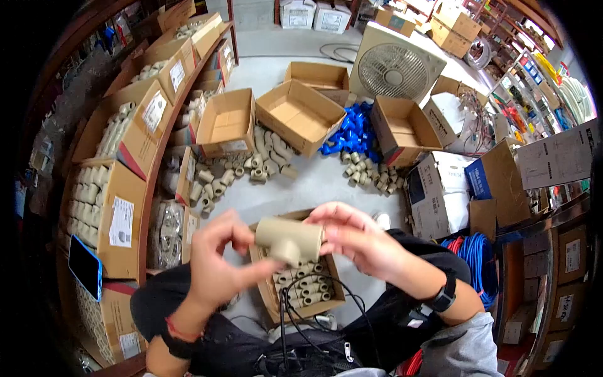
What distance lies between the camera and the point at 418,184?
654 mm

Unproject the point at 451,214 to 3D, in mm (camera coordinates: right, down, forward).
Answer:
(454, 75, 496)

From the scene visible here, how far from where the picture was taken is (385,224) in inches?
25.70

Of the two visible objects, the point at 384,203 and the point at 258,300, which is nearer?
the point at 258,300

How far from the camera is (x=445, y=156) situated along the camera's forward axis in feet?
1.855

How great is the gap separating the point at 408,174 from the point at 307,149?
42.6cm

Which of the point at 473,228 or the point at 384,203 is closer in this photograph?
the point at 473,228

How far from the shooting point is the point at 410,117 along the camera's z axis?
76.9 cm

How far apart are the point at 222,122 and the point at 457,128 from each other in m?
0.969

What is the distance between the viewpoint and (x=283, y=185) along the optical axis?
70.9 centimetres

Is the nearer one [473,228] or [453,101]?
[473,228]

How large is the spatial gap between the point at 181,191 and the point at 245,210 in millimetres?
246

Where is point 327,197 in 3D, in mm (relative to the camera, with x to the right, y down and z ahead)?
(65, 24, 710)

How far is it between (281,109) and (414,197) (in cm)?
62.9

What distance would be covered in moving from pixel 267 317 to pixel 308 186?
0.488 m

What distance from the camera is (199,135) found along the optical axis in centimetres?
59.6

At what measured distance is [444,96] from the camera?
612 mm

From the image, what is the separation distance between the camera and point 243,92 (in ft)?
2.313

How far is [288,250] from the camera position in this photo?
16.0 centimetres

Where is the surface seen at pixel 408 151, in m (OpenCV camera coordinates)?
(0.355, -0.143, 0.622)

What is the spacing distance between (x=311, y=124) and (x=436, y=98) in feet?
1.887
